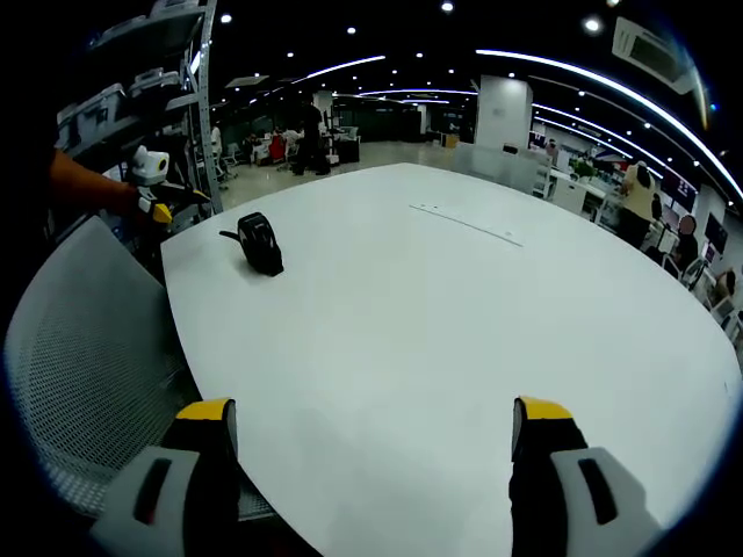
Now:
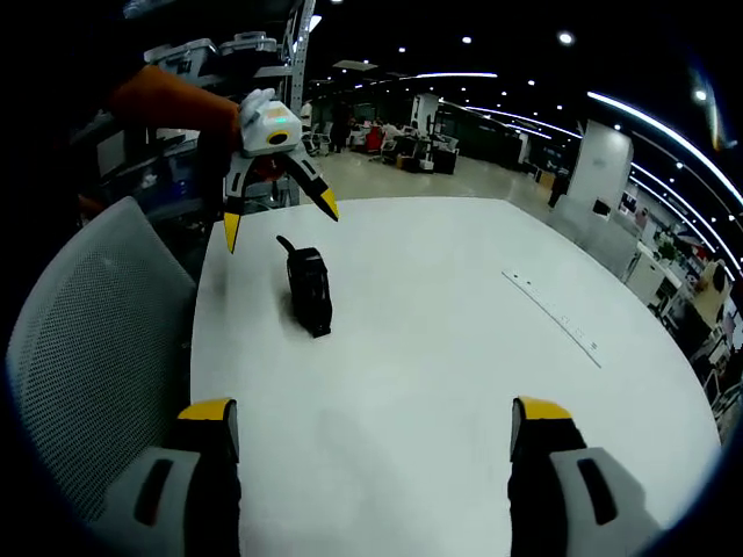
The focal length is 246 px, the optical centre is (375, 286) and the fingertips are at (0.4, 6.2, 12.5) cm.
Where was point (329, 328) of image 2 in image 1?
[282, 266]
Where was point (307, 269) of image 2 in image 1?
[254, 225]
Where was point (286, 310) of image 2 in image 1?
[245, 270]
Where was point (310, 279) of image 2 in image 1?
[259, 229]
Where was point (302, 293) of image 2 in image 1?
[254, 245]
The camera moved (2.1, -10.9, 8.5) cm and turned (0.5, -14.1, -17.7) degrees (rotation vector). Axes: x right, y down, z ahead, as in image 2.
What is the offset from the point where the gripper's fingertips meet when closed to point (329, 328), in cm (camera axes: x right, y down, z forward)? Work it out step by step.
Match in image 1: (282, 266)
Lens distortion: small
Without the rotation = (282, 266) rotated by (-0.5, 14.1, 17.7) degrees = (355, 252)
Disparity in y = 252 - 328 = -76 px
Pixels from centre = 252 - 286 = -34 px
Depth = (focal length * move down - pixels from centre * move ahead) / disparity = (246 * (-10.9) - (-34) * 8.5) / (-76) = (-2681.4 - (-289)) / (-76) = -2392.4 / (-76) = 31.5 cm
Right of the camera = (x - centre x) * depth / focal length = (329 - 375) * 31.5 / 246 = -5.9 cm
Down from the camera = (y - centre y) * depth / focal length = (328 - 286) * 31.5 / 246 = 5.4 cm
Offset = (right, down, depth) - fingertips = (-5.9, 5.4, 31.5) - (0.4, 6.2, 12.5) = (-6.3, -0.8, 19.0) cm
Between the fingers? no
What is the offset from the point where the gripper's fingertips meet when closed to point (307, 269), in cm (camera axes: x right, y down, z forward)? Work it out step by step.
Match in image 1: (254, 225)
Lens distortion: too large to triangulate
Depth by eye ≈ 28.3 cm
Right of the camera ≈ -8.1 cm
Down from the camera ≈ -2.0 cm
Offset = (right, down, depth) - fingertips = (-8.1, -2.0, 28.3) - (0.4, 6.2, 12.5) = (-8.5, -8.2, 15.8) cm
Between the fingers? no
